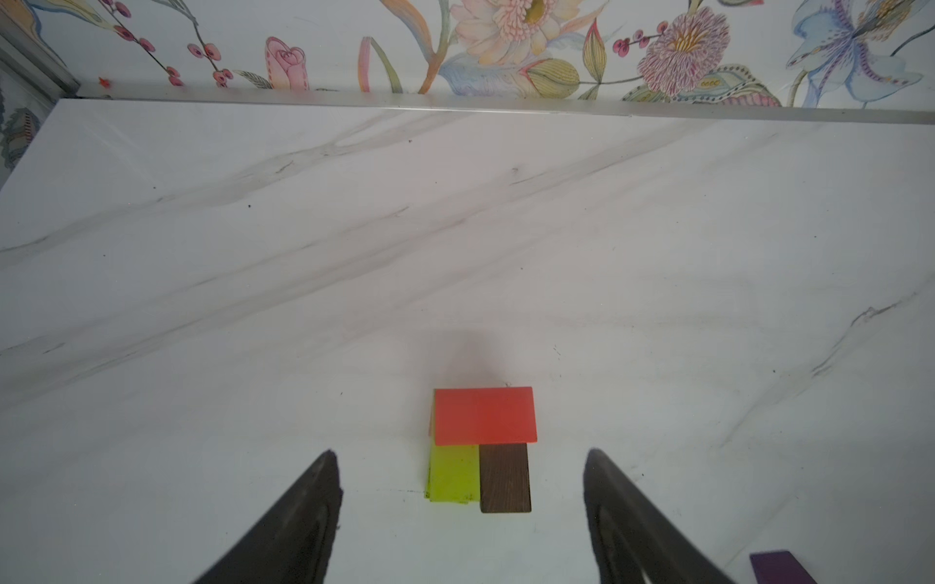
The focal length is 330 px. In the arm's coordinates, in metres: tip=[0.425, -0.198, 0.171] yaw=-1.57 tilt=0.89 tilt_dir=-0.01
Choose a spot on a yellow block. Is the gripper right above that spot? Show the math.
Yellow block: at (453, 461)
Going straight down, the gripper lands at: (455, 457)
Offset right in the image ~ -0.001 m
Offset up in the image ~ -0.002 m
Image right, in the arm's axes = (cos(yaw), sin(yaw)) = (cos(-1.57), sin(-1.57)) = (0.001, -1.000)
Image up, in the arm's axes = (-sin(yaw), cos(yaw)) = (1.000, 0.001)
Move = offset right * image right + offset up * image up = -0.001 * (0.001, -1.000) + (-0.002) * (1.000, 0.001) = (-0.002, 0.001) m
New position = tip + move = (0.425, -0.198) + (-0.002, 0.001) = (0.423, -0.197) m
Length of the move = sqrt((-0.002)**2 + 0.001**2) = 0.002 m
Lined up (within 0.02 m)? 0.002 < 0.02, so yes
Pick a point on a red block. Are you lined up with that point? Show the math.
Red block: at (491, 414)
Going straight down, the gripper lands at: (455, 457)
Offset right in the image ~ 0.021 m
Offset up in the image ~ 0.021 m
Image right, in the arm's axes = (cos(yaw), sin(yaw)) = (cos(-1.57), sin(-1.57)) = (0.001, -1.000)
Image up, in the arm's axes = (-sin(yaw), cos(yaw)) = (1.000, 0.001)
Move = offset right * image right + offset up * image up = 0.021 * (0.001, -1.000) + 0.021 * (1.000, 0.001) = (0.021, -0.021) m
New position = tip + move = (0.425, -0.198) + (0.021, -0.021) = (0.446, -0.219) m
Length of the move = sqrt(0.021**2 + (-0.021)**2) = 0.030 m
Lined up (within 0.02 m)? 0.030 >= 0.02, so no
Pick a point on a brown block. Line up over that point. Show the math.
Brown block: at (504, 459)
Going straight down, the gripper lands at: (455, 457)
Offset right in the image ~ 0.030 m
Offset up in the image ~ -0.002 m
Image right, in the arm's axes = (cos(yaw), sin(yaw)) = (cos(-1.57), sin(-1.57)) = (0.001, -1.000)
Image up, in the arm's axes = (-sin(yaw), cos(yaw)) = (1.000, 0.001)
Move = offset right * image right + offset up * image up = 0.030 * (0.001, -1.000) + (-0.002) * (1.000, 0.001) = (-0.002, -0.030) m
New position = tip + move = (0.425, -0.198) + (-0.002, -0.030) = (0.423, -0.228) m
Length of the move = sqrt((-0.002)**2 + (-0.030)**2) = 0.030 m
Lined up before moving (within 0.02 m)? 0.030 >= 0.02, so no
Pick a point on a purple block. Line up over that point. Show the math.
Purple block: at (774, 562)
Going straight down, the gripper lands at: (455, 457)
Offset right in the image ~ 0.213 m
Offset up in the image ~ -0.062 m
Image right, in the arm's axes = (cos(yaw), sin(yaw)) = (cos(-1.57), sin(-1.57)) = (0.001, -1.000)
Image up, in the arm's axes = (-sin(yaw), cos(yaw)) = (1.000, 0.001)
Move = offset right * image right + offset up * image up = 0.213 * (0.001, -1.000) + (-0.062) * (1.000, 0.001) = (-0.062, -0.213) m
New position = tip + move = (0.425, -0.198) + (-0.062, -0.213) = (0.363, -0.411) m
Length of the move = sqrt((-0.062)**2 + (-0.213)**2) = 0.222 m
Lined up before moving (within 0.02 m)? 0.222 >= 0.02, so no
